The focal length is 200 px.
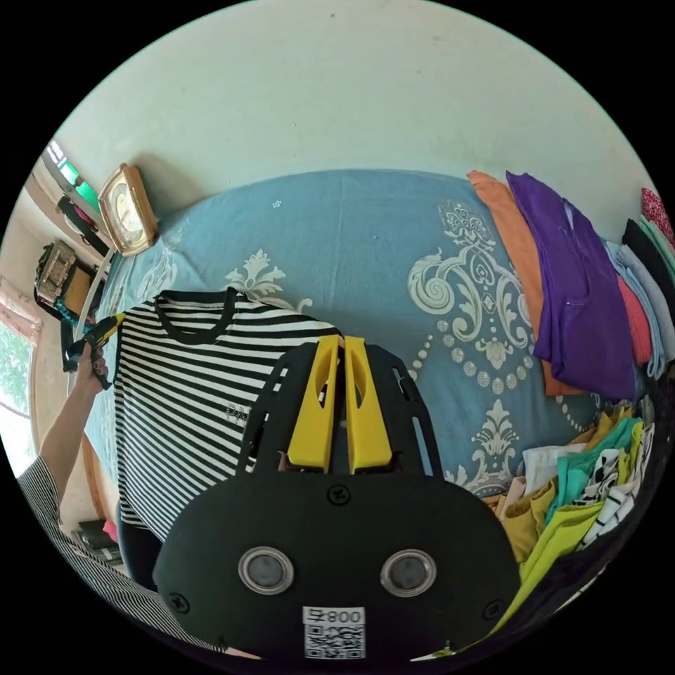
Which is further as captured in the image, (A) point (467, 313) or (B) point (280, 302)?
(B) point (280, 302)

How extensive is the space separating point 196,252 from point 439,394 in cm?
73.4

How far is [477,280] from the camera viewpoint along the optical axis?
1.052 feet

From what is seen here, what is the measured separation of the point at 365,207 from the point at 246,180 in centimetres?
51.0

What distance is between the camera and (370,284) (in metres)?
0.354

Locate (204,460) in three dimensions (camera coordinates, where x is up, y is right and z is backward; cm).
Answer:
(-24.3, -27.2, -30.1)

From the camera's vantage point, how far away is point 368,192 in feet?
1.402

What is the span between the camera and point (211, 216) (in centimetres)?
53.2

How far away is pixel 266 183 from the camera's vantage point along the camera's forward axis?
520 millimetres

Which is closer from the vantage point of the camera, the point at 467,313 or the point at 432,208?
the point at 467,313

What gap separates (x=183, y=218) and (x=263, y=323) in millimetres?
768

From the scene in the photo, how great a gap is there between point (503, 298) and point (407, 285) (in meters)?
0.201

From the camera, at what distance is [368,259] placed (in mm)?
369

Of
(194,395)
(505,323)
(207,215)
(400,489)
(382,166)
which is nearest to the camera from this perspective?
(400,489)

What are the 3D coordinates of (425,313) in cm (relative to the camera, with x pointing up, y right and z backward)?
(4.9, 15.0, -32.1)

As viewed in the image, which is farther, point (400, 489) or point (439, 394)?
point (439, 394)

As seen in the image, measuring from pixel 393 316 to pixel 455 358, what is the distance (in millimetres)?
126

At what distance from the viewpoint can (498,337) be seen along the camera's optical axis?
284 millimetres

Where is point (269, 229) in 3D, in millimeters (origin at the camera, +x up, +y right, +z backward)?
(288, -178, -443)

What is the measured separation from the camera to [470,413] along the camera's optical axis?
0.853ft

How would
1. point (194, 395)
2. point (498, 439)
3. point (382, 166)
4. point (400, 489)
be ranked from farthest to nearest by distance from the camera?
1. point (382, 166)
2. point (194, 395)
3. point (498, 439)
4. point (400, 489)

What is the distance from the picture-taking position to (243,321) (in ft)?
1.212

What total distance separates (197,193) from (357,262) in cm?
83.3
